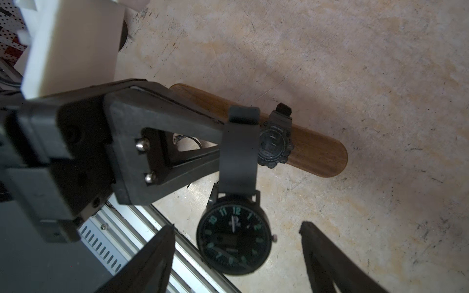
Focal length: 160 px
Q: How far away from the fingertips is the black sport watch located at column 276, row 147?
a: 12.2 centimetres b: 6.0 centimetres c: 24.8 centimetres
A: a
